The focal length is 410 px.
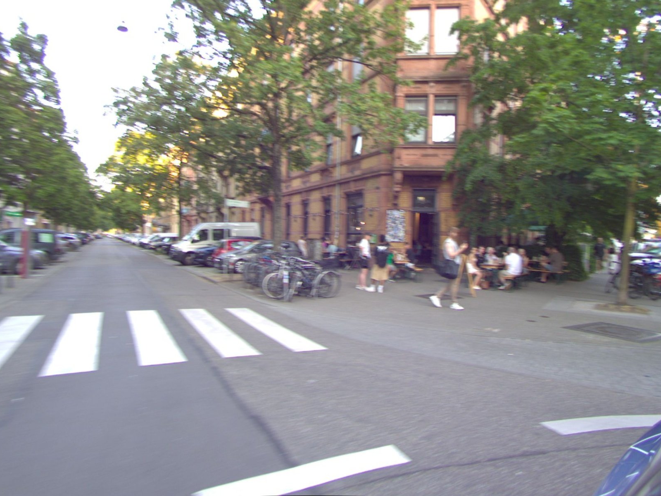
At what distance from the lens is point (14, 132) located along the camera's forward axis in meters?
19.6

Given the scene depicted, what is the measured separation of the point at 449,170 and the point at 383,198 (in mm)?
2965

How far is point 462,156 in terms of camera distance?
14660mm

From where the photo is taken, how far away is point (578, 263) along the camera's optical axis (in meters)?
16.6

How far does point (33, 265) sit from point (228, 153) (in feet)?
28.9

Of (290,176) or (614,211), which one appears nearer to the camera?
(614,211)

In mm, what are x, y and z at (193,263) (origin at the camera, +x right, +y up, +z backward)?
(-7854, -819, -23180)

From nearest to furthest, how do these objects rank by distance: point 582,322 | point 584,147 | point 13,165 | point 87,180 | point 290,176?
point 582,322 < point 584,147 < point 13,165 < point 290,176 < point 87,180

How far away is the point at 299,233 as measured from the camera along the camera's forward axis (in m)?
26.3

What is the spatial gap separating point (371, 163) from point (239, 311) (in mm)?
12531

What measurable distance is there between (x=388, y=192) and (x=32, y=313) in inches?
562

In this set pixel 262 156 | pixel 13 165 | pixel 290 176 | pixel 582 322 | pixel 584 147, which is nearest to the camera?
pixel 582 322

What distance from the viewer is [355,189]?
20.6 metres

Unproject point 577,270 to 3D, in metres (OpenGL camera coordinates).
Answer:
(9.72, -0.84, -16.58)

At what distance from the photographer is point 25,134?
787 inches

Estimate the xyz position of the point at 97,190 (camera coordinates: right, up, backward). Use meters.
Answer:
(-38.93, 9.19, -66.82)

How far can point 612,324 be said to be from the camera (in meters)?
7.82

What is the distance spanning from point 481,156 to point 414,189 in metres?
4.47

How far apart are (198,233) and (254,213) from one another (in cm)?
1099

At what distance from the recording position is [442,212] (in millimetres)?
18397

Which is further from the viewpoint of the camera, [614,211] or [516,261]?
[614,211]

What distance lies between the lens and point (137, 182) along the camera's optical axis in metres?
34.0

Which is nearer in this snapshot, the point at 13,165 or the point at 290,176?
the point at 13,165
